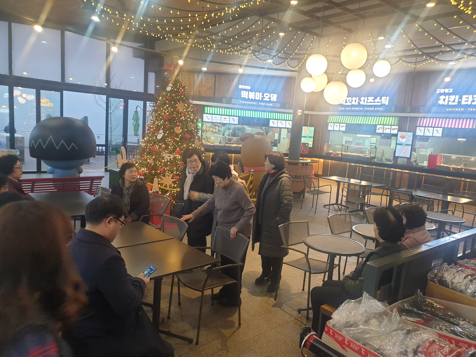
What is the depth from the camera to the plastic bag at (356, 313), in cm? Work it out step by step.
Opposite edges: (331, 325), (387, 304)
True size across the view ≈ 35.5 cm
Apparent size = √((387 − 331)² + (325 − 304)²) = 60 px
Focal length ≈ 360 px
Distance from the camera = focal length × true size / apparent size = 360 × 35.5 / 60 = 213.0 cm
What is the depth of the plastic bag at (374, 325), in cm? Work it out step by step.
Opposite edges: (340, 331), (413, 326)
True size across the view ≈ 36.7 cm
Apparent size = √((413 − 340)² + (331 − 326)²) = 73 px
Distance from the camera = focal length × true size / apparent size = 360 × 36.7 / 73 = 181.0 cm
